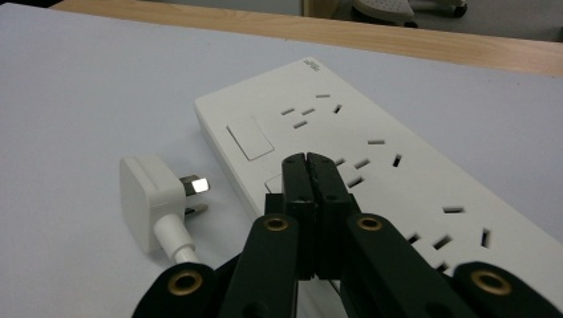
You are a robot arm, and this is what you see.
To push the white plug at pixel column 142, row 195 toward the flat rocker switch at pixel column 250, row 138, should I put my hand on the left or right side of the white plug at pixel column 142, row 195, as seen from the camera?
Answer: left
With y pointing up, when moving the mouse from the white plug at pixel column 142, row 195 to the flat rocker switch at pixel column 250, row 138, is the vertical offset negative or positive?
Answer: positive
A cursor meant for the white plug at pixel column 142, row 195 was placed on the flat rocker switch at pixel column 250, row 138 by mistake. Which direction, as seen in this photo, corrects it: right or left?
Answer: left
